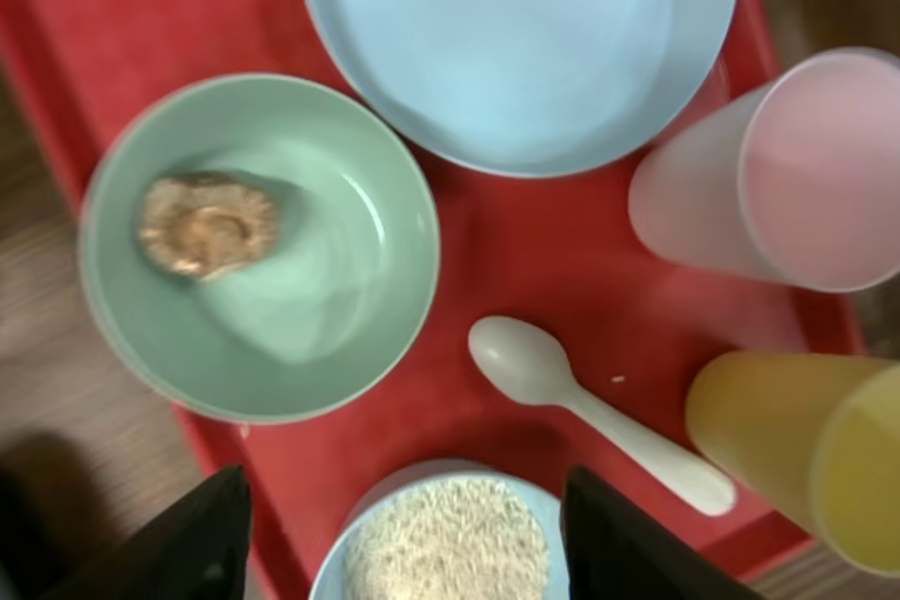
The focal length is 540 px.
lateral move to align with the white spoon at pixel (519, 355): right: 2 inches
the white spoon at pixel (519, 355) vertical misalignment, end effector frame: down: 2 inches
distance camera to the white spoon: 9 inches
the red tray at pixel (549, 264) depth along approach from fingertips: 6 inches
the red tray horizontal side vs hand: right
